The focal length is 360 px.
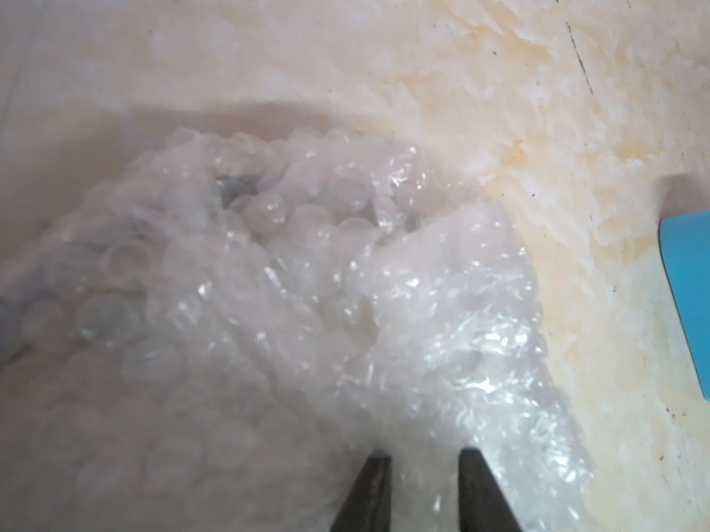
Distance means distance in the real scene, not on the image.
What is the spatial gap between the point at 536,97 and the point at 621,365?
0.429 ft

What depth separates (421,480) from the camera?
0.270ft

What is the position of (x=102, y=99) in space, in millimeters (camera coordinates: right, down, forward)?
(-65, -41, 107)

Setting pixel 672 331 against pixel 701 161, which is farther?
pixel 701 161

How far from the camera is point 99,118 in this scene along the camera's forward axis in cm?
10.6

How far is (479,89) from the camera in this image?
0.499ft

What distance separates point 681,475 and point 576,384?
86 mm

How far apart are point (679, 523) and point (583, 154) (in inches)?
7.04

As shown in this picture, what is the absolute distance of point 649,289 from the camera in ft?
0.552

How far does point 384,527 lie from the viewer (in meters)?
0.081

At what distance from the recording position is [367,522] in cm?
7.1

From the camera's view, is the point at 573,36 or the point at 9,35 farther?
the point at 573,36

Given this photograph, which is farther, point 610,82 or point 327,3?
point 610,82

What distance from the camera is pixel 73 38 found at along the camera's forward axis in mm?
108

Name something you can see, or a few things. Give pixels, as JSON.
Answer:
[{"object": "bubble wrap", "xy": [293, 293]}]

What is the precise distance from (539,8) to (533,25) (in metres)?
0.014

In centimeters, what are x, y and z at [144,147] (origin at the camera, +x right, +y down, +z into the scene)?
(-5.5, -3.0, 10.7)

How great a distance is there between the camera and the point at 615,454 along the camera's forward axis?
0.467 feet
